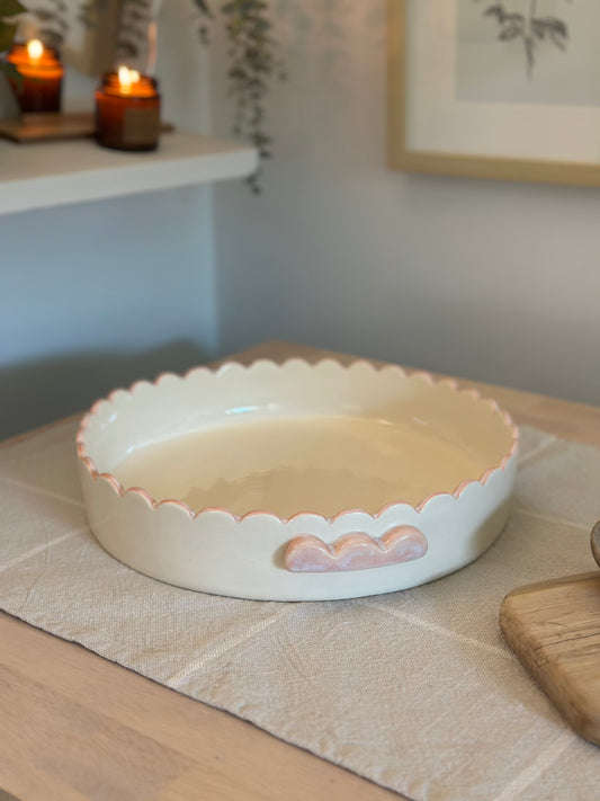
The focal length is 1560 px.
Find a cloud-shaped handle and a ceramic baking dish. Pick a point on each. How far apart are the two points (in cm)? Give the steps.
Cloud-shaped handle: at (354, 551), depth ≈ 99.0 cm
Ceramic baking dish: at (297, 478), depth ≈ 113.1 cm
Gap across the image ≈ 5.3 cm
Depth gap = 113.1 - 99.0 = 14.1 cm
Straight-line distance = √(gap across the image² + depth gap²) = √(5.3² + 14.1²) = 15.1 cm
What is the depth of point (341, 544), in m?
0.990
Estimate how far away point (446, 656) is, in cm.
96.5
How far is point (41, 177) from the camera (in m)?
1.209
